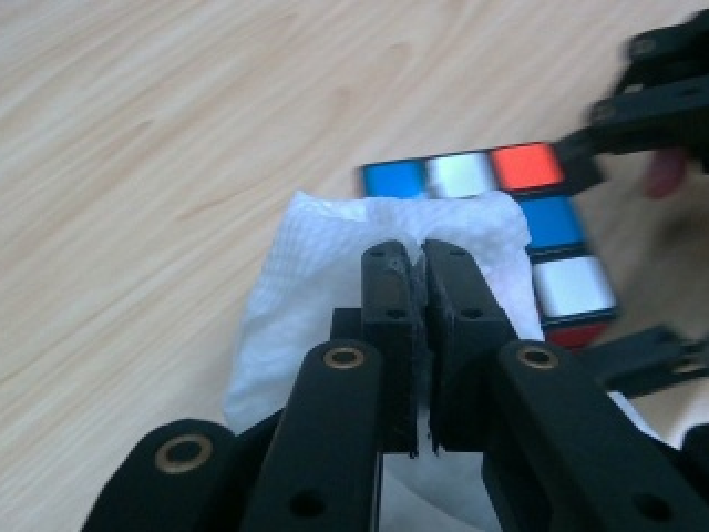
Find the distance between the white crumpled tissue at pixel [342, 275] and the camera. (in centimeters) about 9.8 centimeters
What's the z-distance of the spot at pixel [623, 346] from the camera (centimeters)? about 12.2 centimeters
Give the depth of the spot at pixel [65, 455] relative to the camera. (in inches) about 6.3 inches
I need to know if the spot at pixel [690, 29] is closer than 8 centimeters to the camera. no
